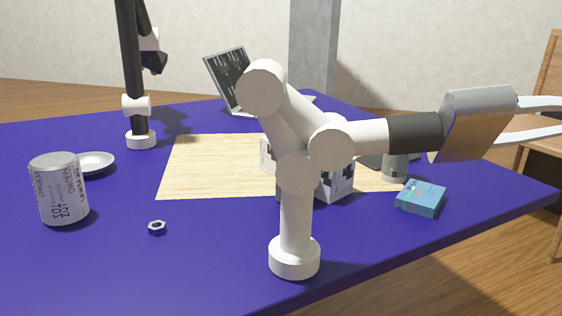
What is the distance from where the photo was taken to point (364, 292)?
1.376 meters

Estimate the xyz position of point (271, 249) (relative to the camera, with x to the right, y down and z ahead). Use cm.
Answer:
(-1.4, 13.1, 55.8)

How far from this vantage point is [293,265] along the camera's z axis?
533 millimetres

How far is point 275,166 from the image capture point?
0.834m

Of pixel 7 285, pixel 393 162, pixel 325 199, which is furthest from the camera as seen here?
pixel 393 162

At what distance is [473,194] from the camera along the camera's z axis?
79.4 cm

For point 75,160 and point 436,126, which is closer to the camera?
point 436,126

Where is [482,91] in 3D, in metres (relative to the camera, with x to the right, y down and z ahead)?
(0.214, -0.071, 0.413)

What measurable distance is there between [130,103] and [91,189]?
24.1 cm

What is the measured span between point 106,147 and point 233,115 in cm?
39.4

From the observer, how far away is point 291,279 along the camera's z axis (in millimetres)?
543

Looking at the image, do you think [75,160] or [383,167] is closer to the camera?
[75,160]

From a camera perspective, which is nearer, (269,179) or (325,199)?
(325,199)

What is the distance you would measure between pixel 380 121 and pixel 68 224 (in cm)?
53.4

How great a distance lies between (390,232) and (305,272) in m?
0.198

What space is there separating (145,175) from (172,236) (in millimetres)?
245

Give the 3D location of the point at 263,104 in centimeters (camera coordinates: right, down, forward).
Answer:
(-2.1, -6.2, 45.0)

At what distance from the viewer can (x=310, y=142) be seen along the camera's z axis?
0.466m

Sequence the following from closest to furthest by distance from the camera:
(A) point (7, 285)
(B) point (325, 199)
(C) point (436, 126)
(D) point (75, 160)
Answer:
1. (C) point (436, 126)
2. (A) point (7, 285)
3. (D) point (75, 160)
4. (B) point (325, 199)

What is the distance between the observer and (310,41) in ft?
7.770

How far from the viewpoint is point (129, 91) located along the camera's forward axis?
0.914 m

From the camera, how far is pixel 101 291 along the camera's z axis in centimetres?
52.0

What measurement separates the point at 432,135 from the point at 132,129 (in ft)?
2.419
